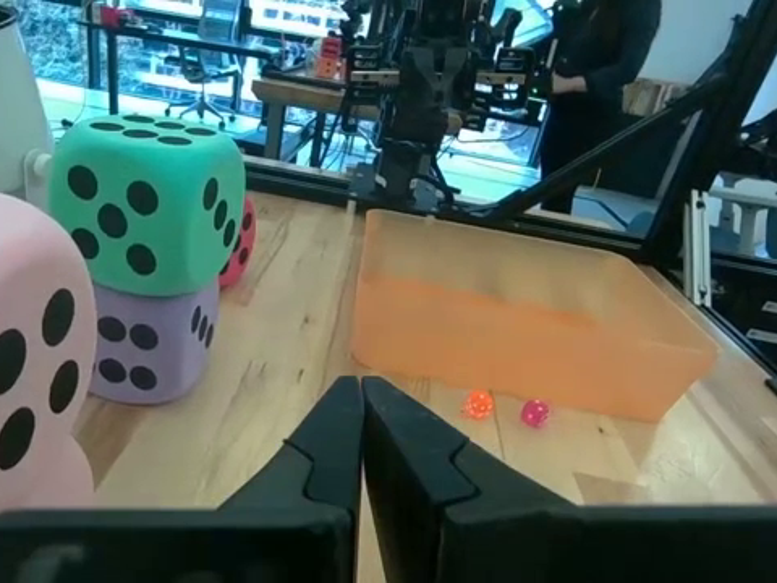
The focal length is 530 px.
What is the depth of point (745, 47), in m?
0.58
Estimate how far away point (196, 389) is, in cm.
34.4
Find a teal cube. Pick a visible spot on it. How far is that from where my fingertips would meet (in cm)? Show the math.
Where the fingertips would meet: pixel (366, 389), depth ≈ 11.0 cm
Teal cube: pixel (146, 178), depth ≈ 24.6 cm
Forward = object depth − fingertip depth = 24.6 − 11.0 = 13.6 cm
Right of the fingertips ≈ -9.0 cm
Down from the fingertips ≈ -7.5 cm
Total distance = √(forward² + right² + down²) = √(13.6² + (-9.0)² + (-7.5)²) = 18.0 cm
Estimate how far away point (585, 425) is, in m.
0.37
